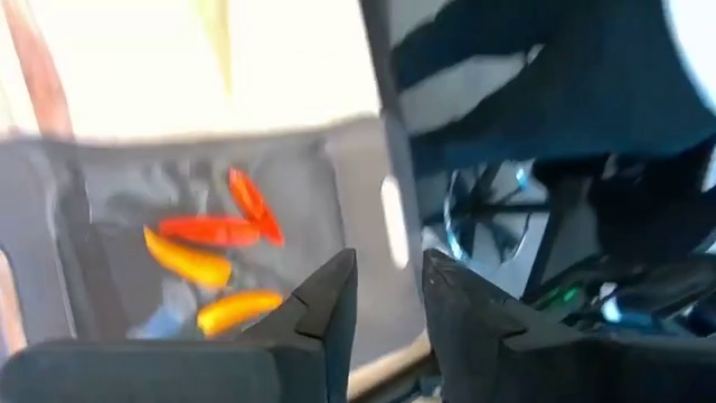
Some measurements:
1. right or left: which way should the thin curved orange pepper at [239, 307] be moved, in this photo, to come into line with the gripper?
right
2. To bring the thin curved orange pepper at [239, 307] over to the thin red pepper at [244, 190], does the robot need to move it down or up in the image?
up
3. Would the fingers be to the right of the thin red pepper at [244, 190] in this picture? (yes/no)
yes
4. Advancing 30 centimetres: do the gripper fingertips pass the thin red pepper at [244, 190]? (yes/no)
yes
